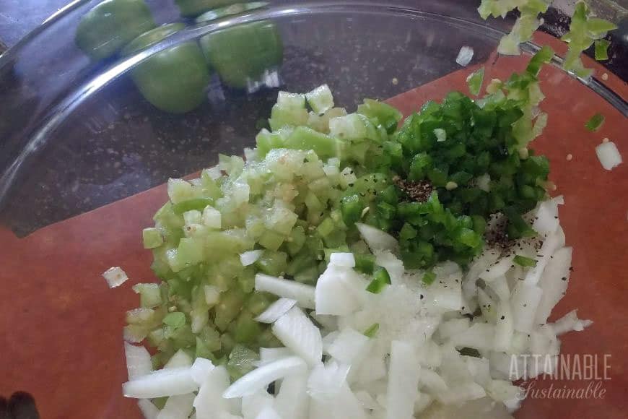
Would a ruler show the diced white onion at pixel 377,238 as wider than 2 cm?
No
Give me the longest visible dimension of the sliced onion piece at pixel 264,376. Roughly is fine.
3 cm
Give an estimate of the distance between the sliced onion piece at pixel 264,376 and the diced white onion at pixel 377,238. Roughly is fine.
7 cm
If I'm looking through this camera, how far away is the diced white onion at pixel 377,238? Roughly is fine.
32 cm
